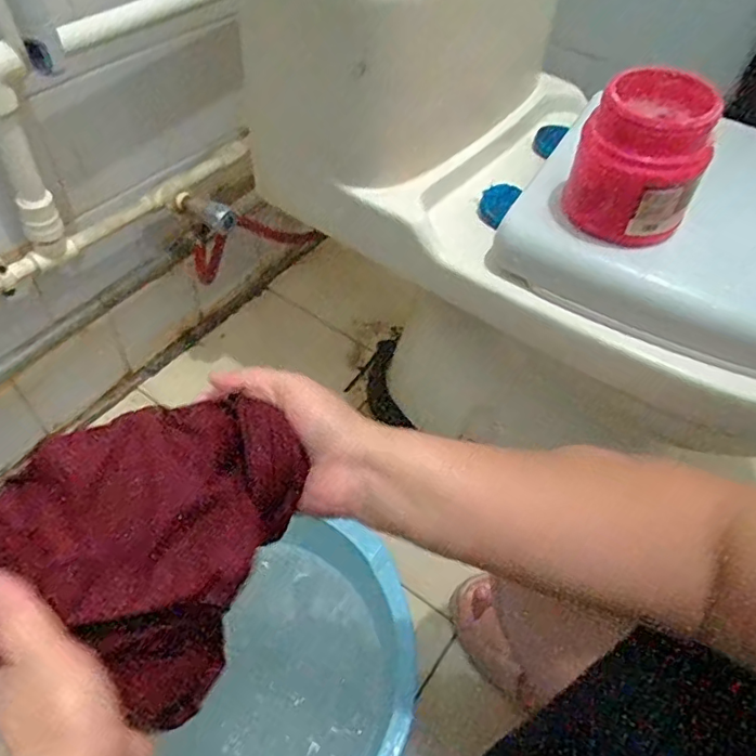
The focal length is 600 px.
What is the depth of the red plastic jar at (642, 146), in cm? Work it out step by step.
Opposite edges: (671, 68), (616, 246)
True span: about 14.9 cm
Apparent span = sqrt((671 - 616)^2 + (246 - 68)^2) = 186 px
Distance from the camera = focal length * true span / apparent span = 600 * 14.9 / 186 = 48.1 cm
